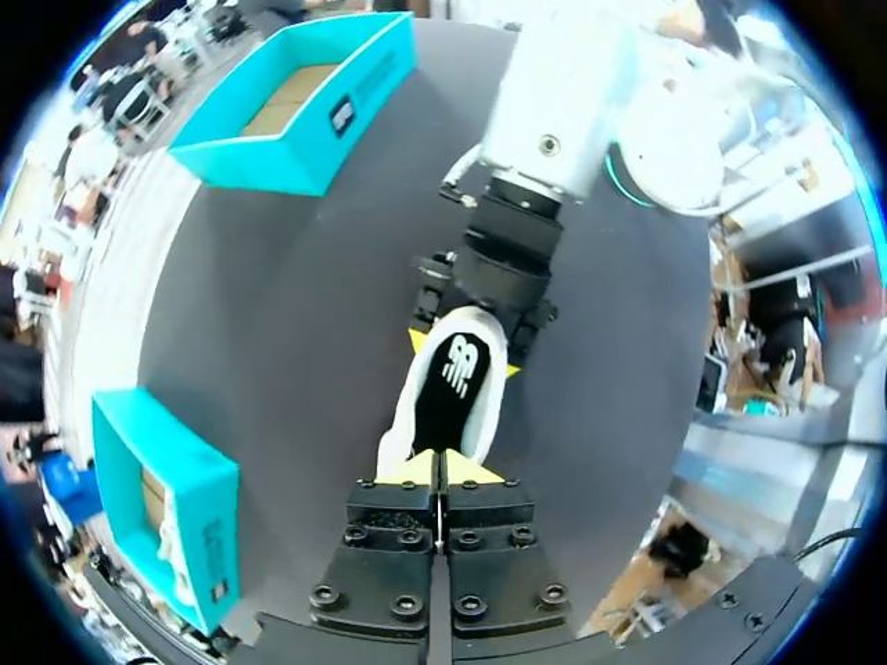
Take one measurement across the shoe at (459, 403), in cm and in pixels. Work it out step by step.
True size ≈ 8.8 cm
Edges: (405, 382), (497, 419)
Size in pixels = sqrt((497 - 405)^2 + (419 - 382)^2) = 99 px
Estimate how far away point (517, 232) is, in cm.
19.5
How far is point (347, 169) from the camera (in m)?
0.367
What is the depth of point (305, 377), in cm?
34.2
